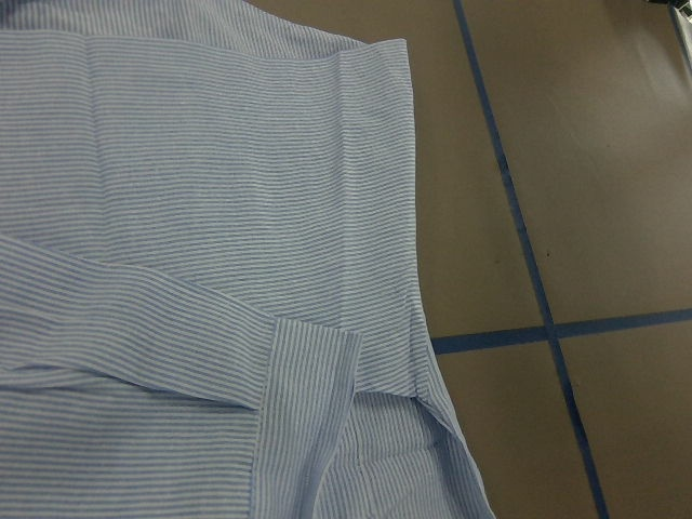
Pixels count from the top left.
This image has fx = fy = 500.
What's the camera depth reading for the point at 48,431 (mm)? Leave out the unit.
187
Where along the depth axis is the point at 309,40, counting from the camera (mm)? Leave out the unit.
320
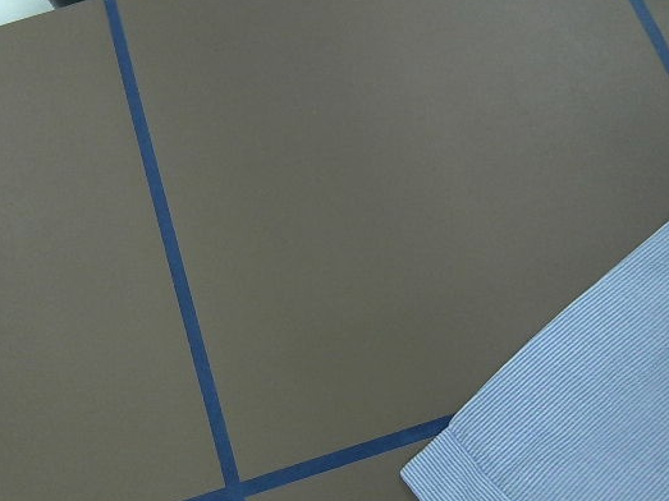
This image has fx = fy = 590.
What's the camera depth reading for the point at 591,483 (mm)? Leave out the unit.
376
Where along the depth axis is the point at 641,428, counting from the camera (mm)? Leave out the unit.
387
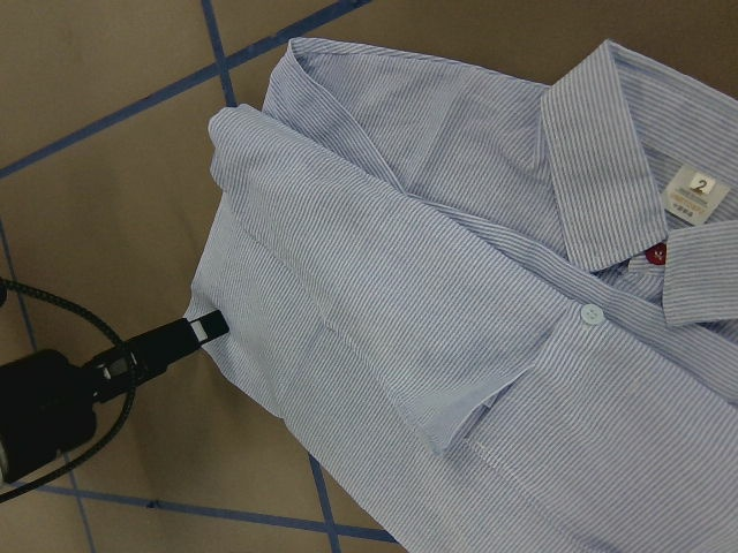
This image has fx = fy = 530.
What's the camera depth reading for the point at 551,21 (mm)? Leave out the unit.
297
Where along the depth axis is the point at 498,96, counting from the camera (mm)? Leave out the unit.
316
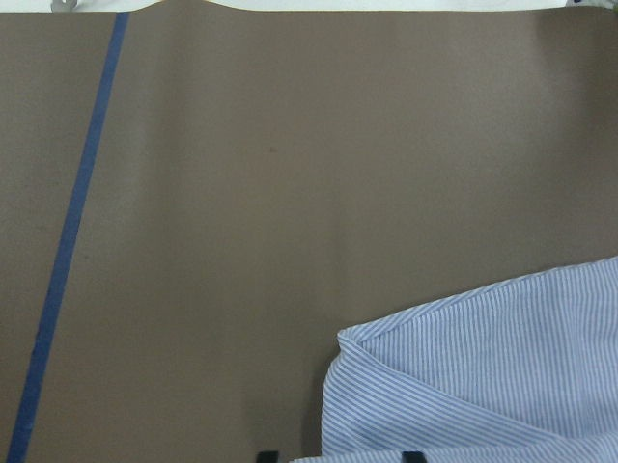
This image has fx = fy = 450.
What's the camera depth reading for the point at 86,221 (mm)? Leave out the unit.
275
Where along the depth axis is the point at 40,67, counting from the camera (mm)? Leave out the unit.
320
